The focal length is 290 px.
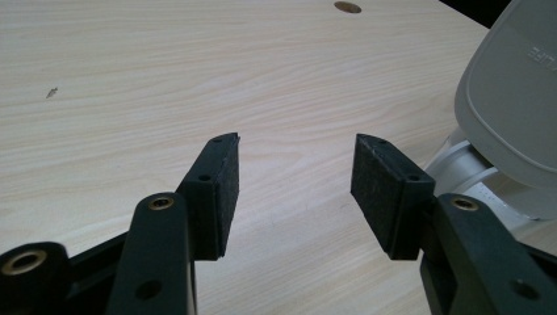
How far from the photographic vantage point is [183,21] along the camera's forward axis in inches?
15.00

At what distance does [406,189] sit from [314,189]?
156 millimetres

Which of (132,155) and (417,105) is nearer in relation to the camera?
(132,155)

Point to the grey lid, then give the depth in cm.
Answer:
(512, 92), 12.8 cm

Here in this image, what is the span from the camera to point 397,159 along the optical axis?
0.09 metres

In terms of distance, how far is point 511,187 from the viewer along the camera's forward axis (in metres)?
0.15

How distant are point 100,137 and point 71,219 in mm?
76

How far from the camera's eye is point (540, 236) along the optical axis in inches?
9.30

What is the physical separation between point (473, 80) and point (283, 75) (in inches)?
8.61

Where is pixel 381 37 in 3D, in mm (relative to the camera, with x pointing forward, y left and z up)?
(441, -160, 187)

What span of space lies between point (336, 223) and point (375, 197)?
0.413 feet

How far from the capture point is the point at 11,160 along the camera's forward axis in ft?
0.69

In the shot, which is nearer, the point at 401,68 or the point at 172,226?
the point at 172,226

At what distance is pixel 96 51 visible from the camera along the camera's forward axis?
0.31 metres

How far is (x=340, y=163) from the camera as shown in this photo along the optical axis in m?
0.26

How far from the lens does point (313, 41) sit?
1.302 feet

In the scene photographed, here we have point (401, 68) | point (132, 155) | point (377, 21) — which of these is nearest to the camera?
point (132, 155)

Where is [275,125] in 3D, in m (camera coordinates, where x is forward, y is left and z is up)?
(0.276, 0.003, 0.031)
